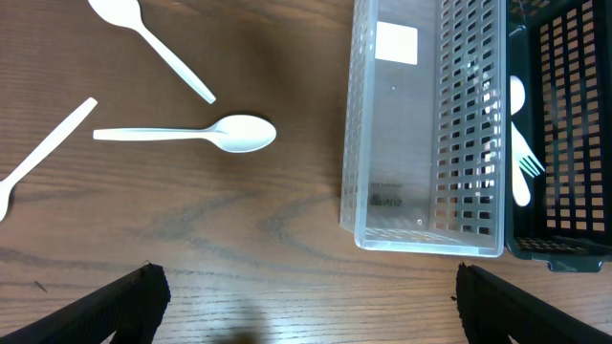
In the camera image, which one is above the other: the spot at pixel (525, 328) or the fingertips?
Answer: The fingertips.
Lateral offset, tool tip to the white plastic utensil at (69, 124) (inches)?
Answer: 8.6 inches to the left.
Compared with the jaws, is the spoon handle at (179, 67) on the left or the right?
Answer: Left.
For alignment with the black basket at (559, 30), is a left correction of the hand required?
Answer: No.
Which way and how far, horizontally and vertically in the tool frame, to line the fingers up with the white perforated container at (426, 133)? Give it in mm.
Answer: 133 millimeters to the right, 42 millimeters down.
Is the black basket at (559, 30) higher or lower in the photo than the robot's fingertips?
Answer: Higher.
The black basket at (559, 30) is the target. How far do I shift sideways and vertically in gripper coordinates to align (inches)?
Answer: 11.3 inches to the right, 2.5 inches up.
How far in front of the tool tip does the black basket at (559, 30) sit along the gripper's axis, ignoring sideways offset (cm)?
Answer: 31.8 centimeters.
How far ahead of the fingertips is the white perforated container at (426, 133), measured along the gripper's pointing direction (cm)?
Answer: 26.4 centimeters.
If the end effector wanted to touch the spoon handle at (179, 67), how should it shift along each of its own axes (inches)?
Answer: 5.0 inches to the left, 1.2 inches up, 9.7 inches forward.
